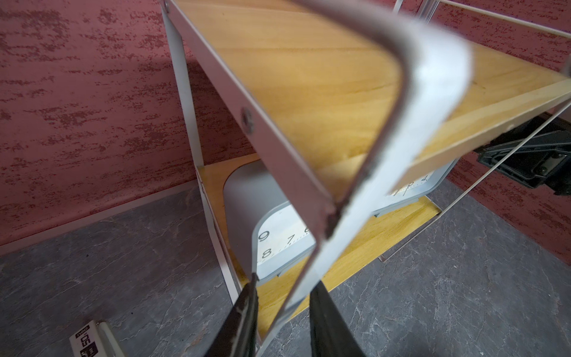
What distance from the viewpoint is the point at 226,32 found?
0.105 meters

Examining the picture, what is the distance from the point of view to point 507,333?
1.156 feet

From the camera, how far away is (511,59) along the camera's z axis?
0.190 meters

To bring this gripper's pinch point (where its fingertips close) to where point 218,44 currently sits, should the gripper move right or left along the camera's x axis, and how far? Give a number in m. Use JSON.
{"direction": "left", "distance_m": 0.030}

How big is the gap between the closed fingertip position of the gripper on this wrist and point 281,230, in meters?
0.069

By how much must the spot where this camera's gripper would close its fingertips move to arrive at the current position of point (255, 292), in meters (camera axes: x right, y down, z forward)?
(-0.013, -0.003, -0.007)

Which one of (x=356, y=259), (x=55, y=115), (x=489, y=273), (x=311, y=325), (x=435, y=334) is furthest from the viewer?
(x=489, y=273)

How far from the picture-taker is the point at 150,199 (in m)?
0.408

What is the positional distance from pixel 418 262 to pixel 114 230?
23.15 inches

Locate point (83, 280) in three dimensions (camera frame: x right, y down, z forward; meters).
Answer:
(-0.301, 0.145, 0.300)

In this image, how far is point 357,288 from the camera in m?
0.360

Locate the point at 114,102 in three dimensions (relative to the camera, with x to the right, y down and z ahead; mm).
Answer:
(-252, -104, 298)

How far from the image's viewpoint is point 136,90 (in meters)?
0.305

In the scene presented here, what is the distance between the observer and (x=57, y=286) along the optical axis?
0.950ft

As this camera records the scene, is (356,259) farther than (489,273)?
No

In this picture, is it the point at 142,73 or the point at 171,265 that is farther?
the point at 171,265

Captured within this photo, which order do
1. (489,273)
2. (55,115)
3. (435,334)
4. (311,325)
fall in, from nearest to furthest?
(311,325)
(55,115)
(435,334)
(489,273)

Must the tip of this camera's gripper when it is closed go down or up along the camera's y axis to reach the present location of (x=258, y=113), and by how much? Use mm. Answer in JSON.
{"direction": "up", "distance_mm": 70}

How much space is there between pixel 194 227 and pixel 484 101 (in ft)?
1.355

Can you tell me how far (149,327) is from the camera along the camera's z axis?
10.88 inches

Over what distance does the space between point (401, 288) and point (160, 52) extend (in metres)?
0.547

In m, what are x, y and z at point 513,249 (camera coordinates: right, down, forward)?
(0.554, 0.164, 0.480)

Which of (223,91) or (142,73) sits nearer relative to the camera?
(223,91)

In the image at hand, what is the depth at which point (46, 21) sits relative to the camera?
0.712 feet

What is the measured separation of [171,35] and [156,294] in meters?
0.324

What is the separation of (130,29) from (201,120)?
16.2 centimetres

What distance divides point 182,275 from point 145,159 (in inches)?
8.42
